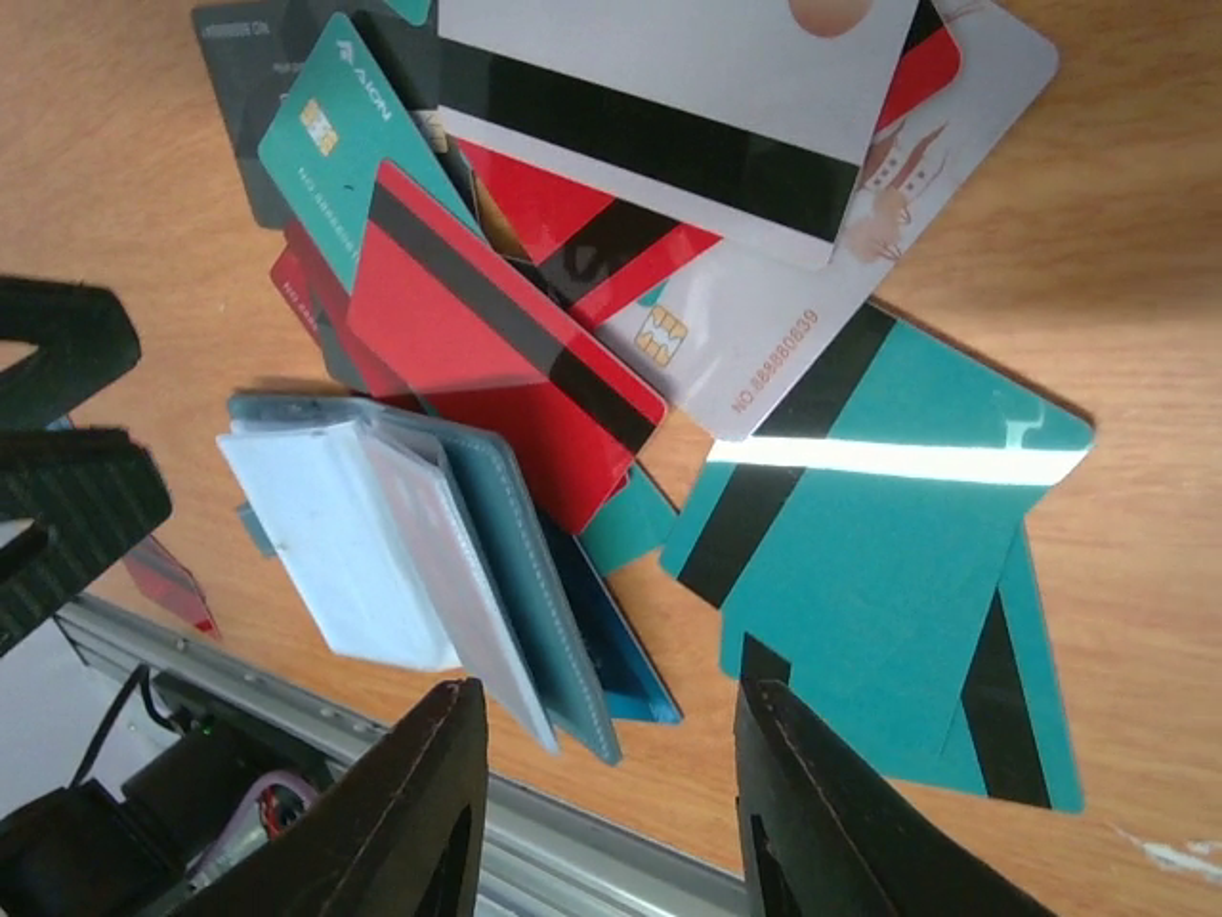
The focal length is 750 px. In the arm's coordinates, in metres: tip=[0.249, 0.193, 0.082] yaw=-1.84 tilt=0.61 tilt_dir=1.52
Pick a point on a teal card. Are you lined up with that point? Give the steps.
Teal card: pixel (340, 123)
Going straight down, the gripper lands at: (821, 460)
Error right in the image ≈ -0.117 m
Error up in the image ≈ 0.052 m
Image right, in the arm's axes = (cos(yaw), sin(yaw)) = (cos(-1.84), sin(-1.84)) = (-0.266, -0.964)
Image up, in the arm's axes = (-sin(yaw), cos(yaw)) = (0.964, -0.266)
Move = error right × image right + error up × image up = -0.117 × (-0.266, -0.964) + 0.052 × (0.964, -0.266) = (0.081, 0.099) m
Target = tip + move = (0.249, 0.193) + (0.081, 0.099) = (0.330, 0.292) m
Length of the move = √(0.081² + 0.099²) = 0.128 m
Lined up (within 0.02 m)? 0.128 ≥ 0.02, so no
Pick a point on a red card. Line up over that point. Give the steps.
Red card: pixel (482, 344)
Going straight down, the gripper lands at: (821, 460)
Error right in the image ≈ -0.080 m
Error up in the image ≈ 0.006 m
Image right, in the arm's axes = (cos(yaw), sin(yaw)) = (cos(-1.84), sin(-1.84)) = (-0.266, -0.964)
Image up, in the arm's axes = (-sin(yaw), cos(yaw)) = (0.964, -0.266)
Move = error right × image right + error up × image up = -0.080 × (-0.266, -0.964) + 0.006 × (0.964, -0.266) = (0.027, 0.076) m
Target = tip + move = (0.249, 0.193) + (0.027, 0.076) = (0.276, 0.269) m
Length of the move = √(0.027² + 0.076²) = 0.081 m
Lined up before moving (within 0.02 m)? 0.081 ≥ 0.02, so no
